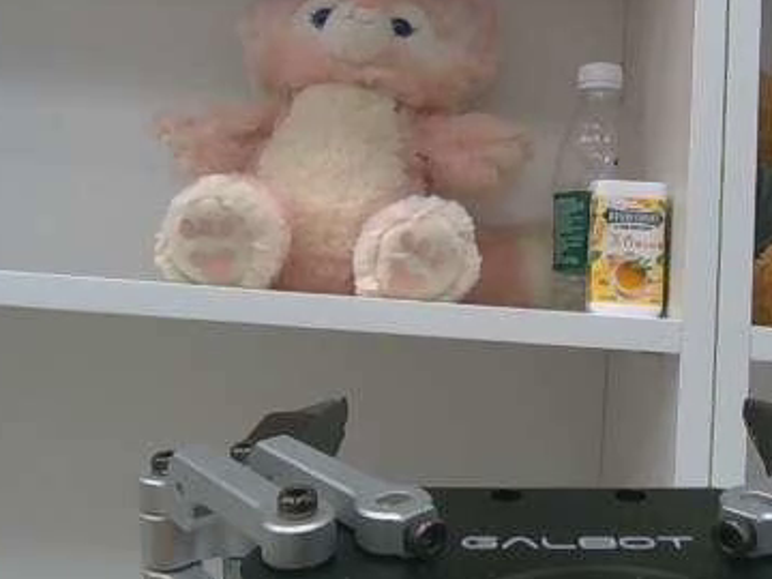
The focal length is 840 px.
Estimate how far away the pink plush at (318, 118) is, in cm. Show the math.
Actual size ≈ 21.3 cm
Edge pixels: (205, 113), (520, 129)
Size in pixels = √((520 − 205)² + (129 − 113)²) = 315 px
Depth = focal length × actual size ÷ size in pixels = 840 × 21.3 ÷ 315 = 56.8 cm
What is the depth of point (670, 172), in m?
0.50
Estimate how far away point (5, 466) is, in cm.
64.4
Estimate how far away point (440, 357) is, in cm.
67.3
